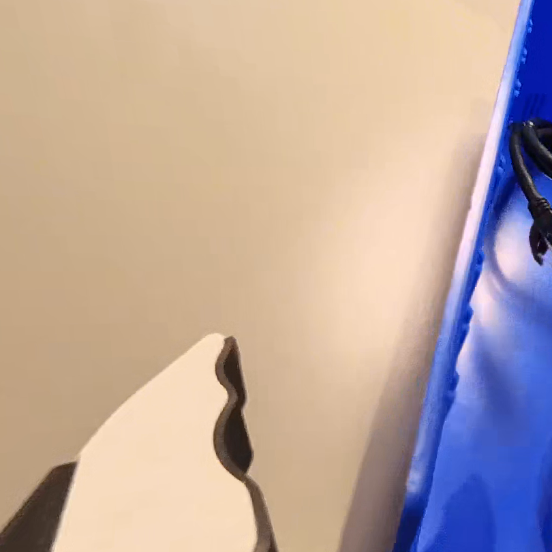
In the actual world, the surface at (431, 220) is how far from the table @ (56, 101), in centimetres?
19.3

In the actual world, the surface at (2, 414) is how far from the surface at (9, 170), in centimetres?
12.0

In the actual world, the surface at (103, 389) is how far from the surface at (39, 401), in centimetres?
2.1

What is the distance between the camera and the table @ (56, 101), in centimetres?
32.7

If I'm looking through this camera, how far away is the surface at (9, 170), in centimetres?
29.9

